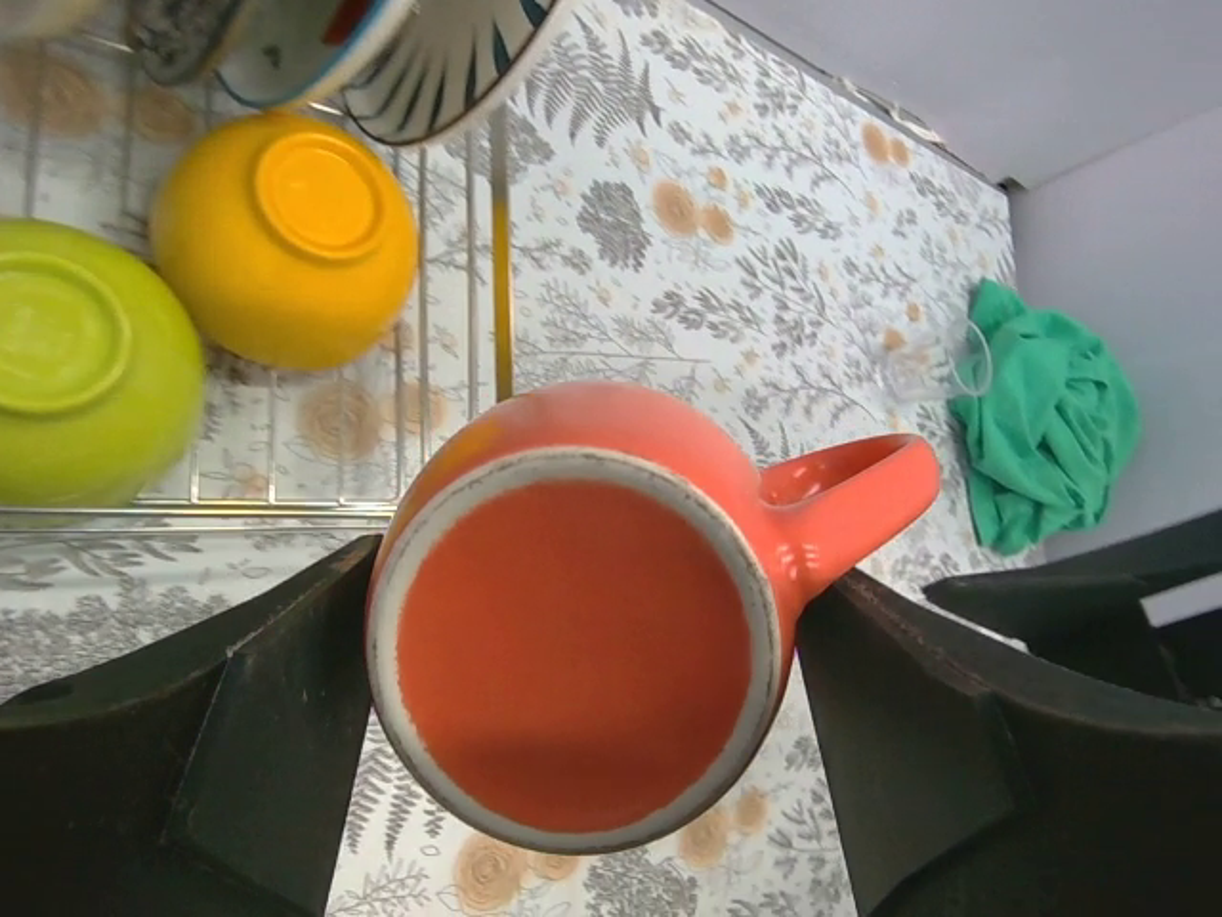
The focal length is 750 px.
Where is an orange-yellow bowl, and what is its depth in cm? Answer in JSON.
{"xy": [281, 228], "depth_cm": 27.9}
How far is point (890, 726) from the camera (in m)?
0.098
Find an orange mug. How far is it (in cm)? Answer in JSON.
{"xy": [596, 581], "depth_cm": 10.3}
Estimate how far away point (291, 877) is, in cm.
10.1
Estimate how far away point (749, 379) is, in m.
0.543
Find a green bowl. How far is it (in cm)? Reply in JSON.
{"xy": [100, 344], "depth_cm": 24.1}
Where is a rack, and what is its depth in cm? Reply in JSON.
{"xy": [249, 476], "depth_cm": 33.8}
